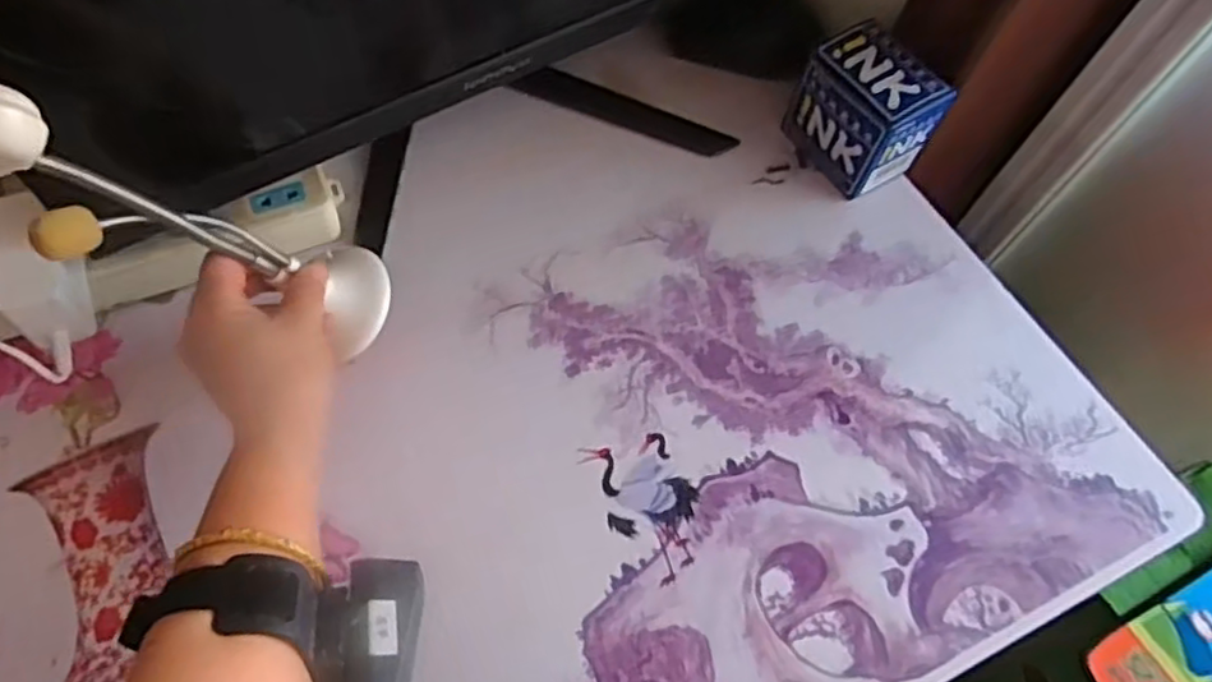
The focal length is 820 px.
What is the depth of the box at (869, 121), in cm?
51.6
